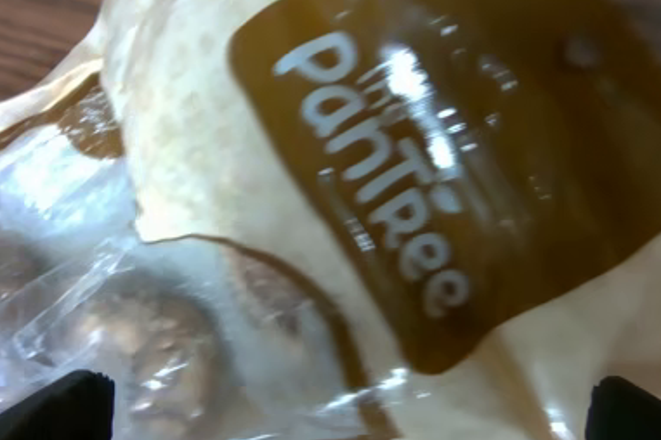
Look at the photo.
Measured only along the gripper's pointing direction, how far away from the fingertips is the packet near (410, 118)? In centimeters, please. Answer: The remaining forward travel before the fingers are even with the packet near (410, 118) is 2.0 cm.
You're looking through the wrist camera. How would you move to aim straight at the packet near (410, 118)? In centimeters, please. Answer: The planar move that aligns the end effector with the packet near (410, 118) is 1.0 cm right and 4.4 cm up.
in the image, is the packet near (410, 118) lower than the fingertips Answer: No.
